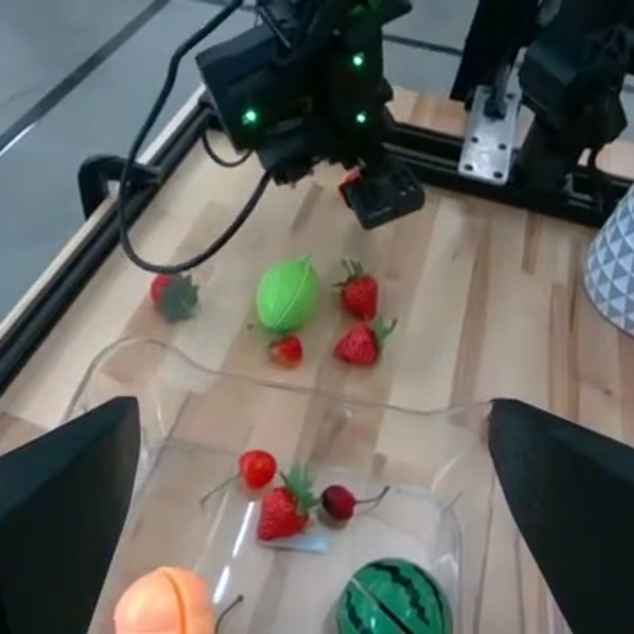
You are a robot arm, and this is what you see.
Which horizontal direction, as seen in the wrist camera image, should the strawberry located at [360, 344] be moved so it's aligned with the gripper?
left
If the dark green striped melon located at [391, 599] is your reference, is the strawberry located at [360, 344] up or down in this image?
up
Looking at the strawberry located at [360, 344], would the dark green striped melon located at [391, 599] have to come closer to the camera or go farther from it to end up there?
farther
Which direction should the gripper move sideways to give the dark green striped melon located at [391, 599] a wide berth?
left
